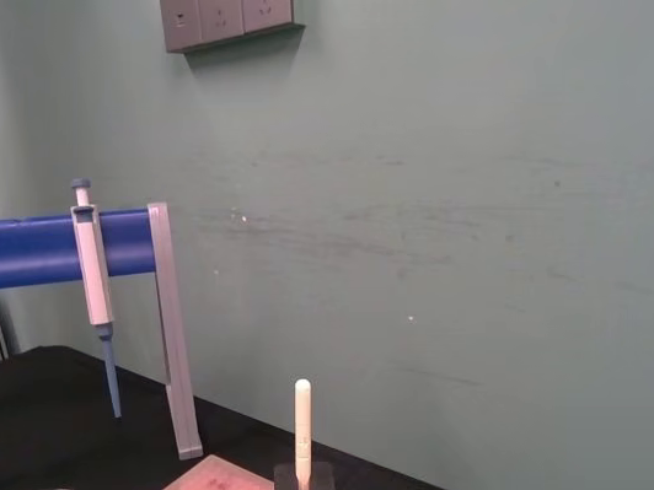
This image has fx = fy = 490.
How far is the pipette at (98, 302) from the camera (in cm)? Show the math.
Actual size: about 24.6 cm
Opposite edges: (78, 178), (118, 417)
Size in the image = sqrt((118 - 78)^2 + (417 - 178)^2) = 242 px
Distance from the camera = focal length * actual size / size in the image = 490 * 24.6 / 242 = 49.8 cm
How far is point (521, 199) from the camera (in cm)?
61.0
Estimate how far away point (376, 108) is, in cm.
68.4
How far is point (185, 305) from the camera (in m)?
1.05
